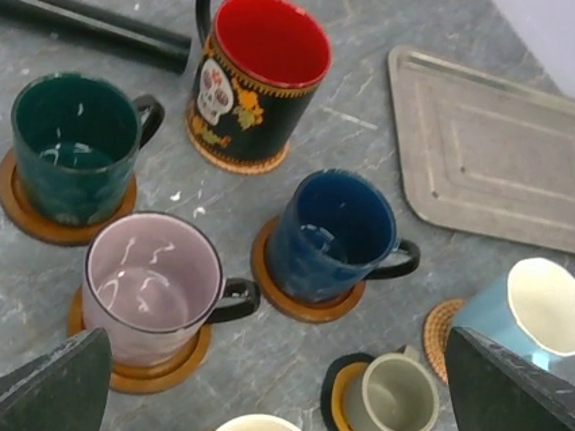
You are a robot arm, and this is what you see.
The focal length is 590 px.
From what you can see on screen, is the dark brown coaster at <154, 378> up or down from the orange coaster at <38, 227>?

Down.

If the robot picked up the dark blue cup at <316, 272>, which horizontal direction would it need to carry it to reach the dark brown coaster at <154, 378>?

Left.

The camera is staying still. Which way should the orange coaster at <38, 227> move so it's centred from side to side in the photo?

Right.

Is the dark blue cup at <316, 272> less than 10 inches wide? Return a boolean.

True

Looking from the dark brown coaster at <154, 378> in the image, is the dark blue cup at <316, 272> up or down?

Up.

